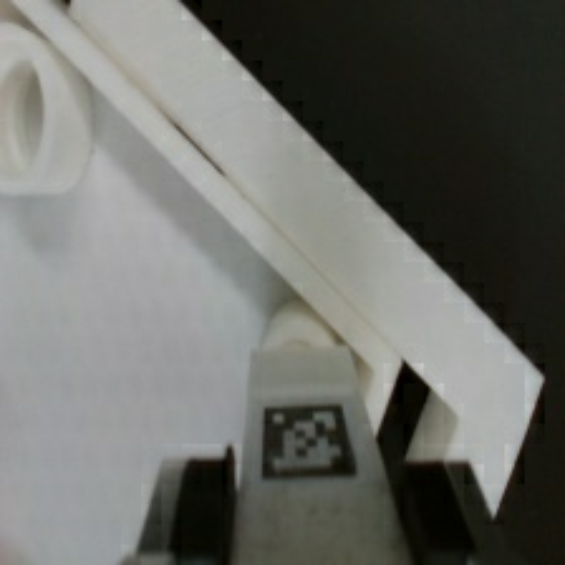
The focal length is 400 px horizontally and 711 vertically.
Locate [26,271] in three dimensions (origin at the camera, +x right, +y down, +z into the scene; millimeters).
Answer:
(-105, -2, 162)

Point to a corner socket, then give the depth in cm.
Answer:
[31, 114], 14.8 cm

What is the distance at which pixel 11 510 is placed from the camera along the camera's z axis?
0.168 metres

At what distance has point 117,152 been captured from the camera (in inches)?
6.12

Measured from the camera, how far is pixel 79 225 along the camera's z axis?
0.159 meters

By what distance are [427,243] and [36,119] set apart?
149mm

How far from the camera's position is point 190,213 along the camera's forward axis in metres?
0.154

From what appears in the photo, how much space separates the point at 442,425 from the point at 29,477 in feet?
0.539

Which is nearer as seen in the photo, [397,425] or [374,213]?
[374,213]

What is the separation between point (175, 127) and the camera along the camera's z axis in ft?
0.422

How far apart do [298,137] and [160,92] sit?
0.149 ft

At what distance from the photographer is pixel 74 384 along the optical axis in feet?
0.535

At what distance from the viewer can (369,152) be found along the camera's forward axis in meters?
0.151

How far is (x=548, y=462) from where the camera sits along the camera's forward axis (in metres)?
0.154

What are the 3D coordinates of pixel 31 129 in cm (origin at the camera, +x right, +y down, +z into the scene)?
(-9.5, -3.1, 14.8)

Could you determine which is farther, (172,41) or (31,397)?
(31,397)

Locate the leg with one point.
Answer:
(301, 326)

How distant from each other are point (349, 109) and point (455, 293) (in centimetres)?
5.5
